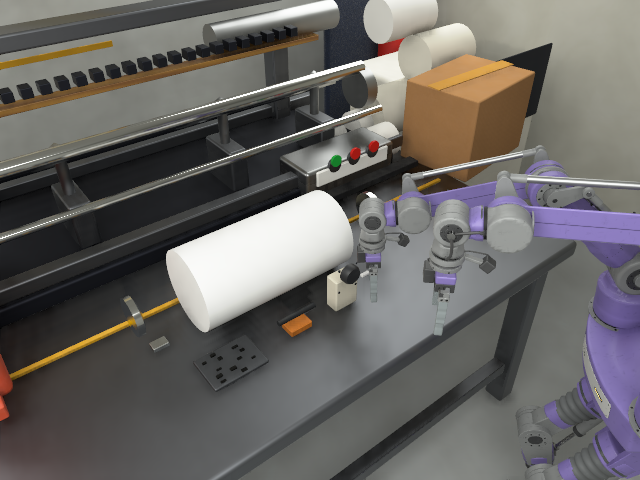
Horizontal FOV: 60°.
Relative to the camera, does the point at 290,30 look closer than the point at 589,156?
Yes

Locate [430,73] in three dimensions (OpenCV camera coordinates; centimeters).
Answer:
(43.4, -65.4, 219.2)

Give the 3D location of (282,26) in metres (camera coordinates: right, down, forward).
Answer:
(-0.152, -0.867, 2.266)

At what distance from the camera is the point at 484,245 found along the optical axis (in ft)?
6.035

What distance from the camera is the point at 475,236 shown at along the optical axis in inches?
40.14

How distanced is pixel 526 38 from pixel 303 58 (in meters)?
1.350

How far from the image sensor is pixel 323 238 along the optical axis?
61.88 inches

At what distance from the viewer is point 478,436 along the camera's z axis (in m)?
2.152

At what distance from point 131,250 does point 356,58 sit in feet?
6.886

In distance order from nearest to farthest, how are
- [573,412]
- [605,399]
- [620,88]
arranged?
[605,399] < [573,412] < [620,88]

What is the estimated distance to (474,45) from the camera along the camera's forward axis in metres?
2.435

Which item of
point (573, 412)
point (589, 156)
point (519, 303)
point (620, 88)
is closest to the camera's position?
point (573, 412)

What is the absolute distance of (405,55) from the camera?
7.918 feet

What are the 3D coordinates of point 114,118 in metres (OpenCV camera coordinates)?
(-1.107, -0.655, 3.007)

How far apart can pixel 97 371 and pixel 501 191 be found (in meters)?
1.072

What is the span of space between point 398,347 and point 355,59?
2268 millimetres

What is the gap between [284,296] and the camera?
1.647 meters

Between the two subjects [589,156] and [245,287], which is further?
[589,156]

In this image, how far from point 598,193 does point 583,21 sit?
0.902 metres

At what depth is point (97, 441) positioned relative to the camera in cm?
126.2

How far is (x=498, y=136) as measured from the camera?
7.215 feet

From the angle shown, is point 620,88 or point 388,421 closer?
point 388,421

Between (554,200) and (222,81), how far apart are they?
97.79 inches
